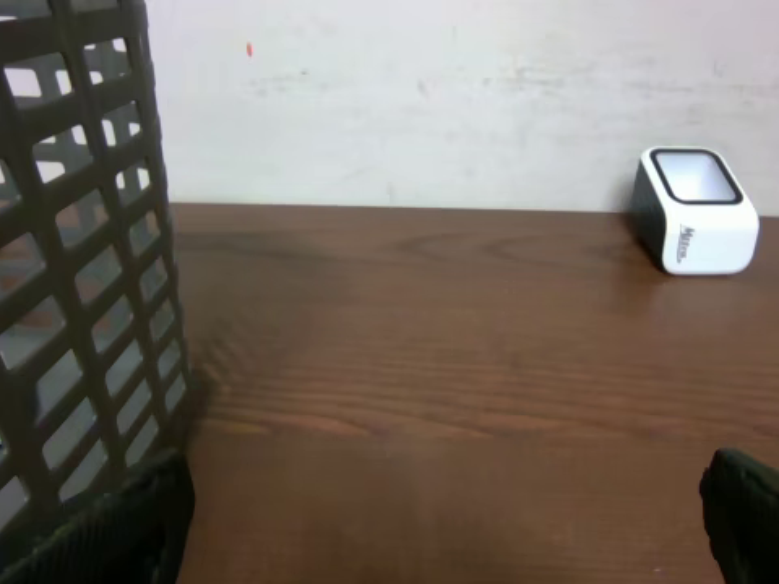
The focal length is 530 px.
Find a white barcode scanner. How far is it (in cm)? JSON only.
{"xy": [695, 218], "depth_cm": 47.1}
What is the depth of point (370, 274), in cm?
48.0
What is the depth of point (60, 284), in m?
0.171
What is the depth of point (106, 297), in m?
0.201
